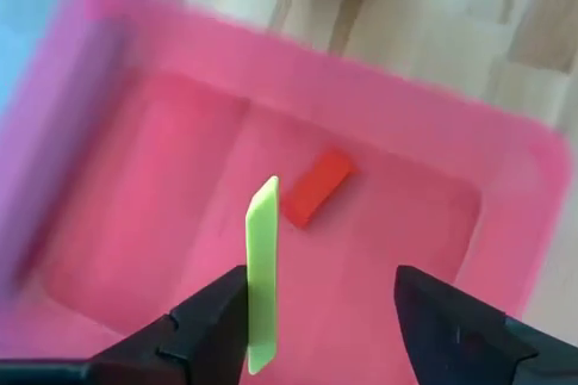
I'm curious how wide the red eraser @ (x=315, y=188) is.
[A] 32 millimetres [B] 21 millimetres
B
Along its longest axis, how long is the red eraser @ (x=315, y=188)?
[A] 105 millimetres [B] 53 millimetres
B
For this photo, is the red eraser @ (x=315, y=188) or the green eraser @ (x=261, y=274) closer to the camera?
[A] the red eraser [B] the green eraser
B
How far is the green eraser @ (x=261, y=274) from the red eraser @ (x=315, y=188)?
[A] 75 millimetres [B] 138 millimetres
B
